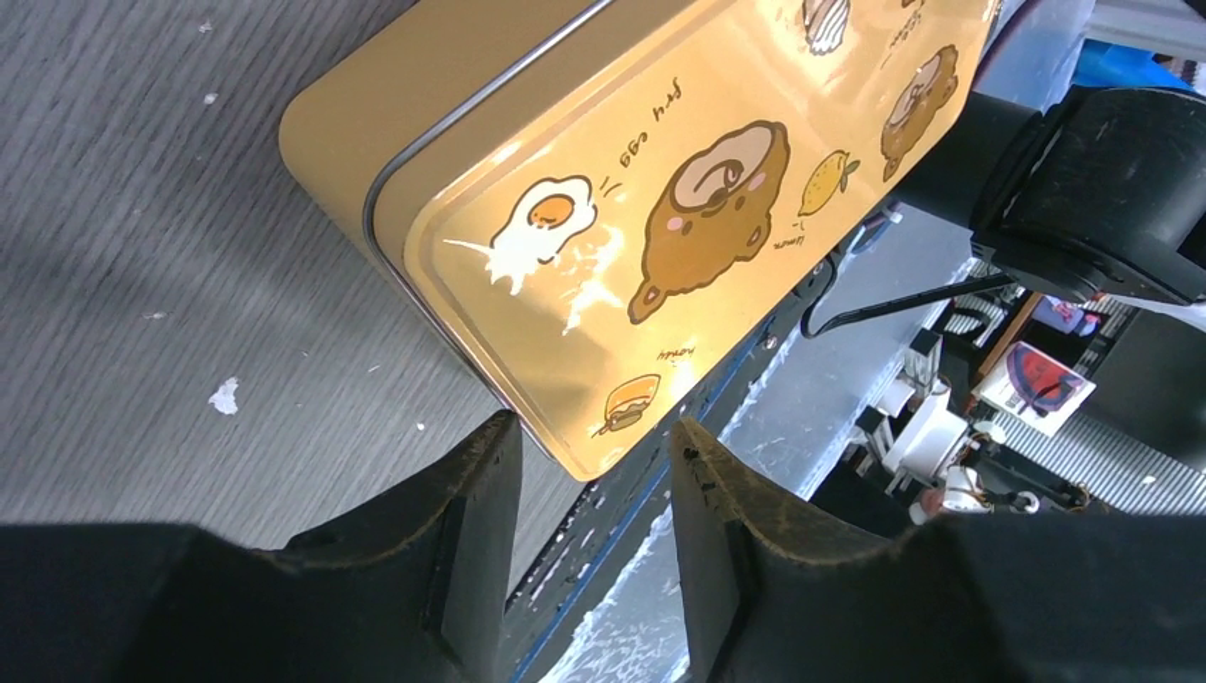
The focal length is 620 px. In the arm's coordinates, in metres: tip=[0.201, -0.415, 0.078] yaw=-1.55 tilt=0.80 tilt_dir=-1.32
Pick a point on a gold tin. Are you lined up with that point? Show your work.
Gold tin: pixel (639, 150)
Going straight down, the gripper lands at: (580, 409)
Offset right in the picture ≈ 0.015 m
Offset up in the picture ≈ 0.063 m
Picture right, in the arm's axes = (cos(yaw), sin(yaw)) = (cos(-1.55), sin(-1.55)) = (0.021, -1.000)
Picture up, in the arm's axes = (-sin(yaw), cos(yaw)) = (1.000, 0.021)
Move = offset right * picture right + offset up * picture up = 0.015 * (0.021, -1.000) + 0.063 * (1.000, 0.021) = (0.063, -0.014) m
Target = tip + move = (0.201, -0.415) + (0.063, -0.014) = (0.264, -0.429) m
Length of the move = sqrt(0.063^2 + (-0.014)^2) = 0.065 m
Lined up (within 0.02 m)? 0.065 >= 0.02, so no
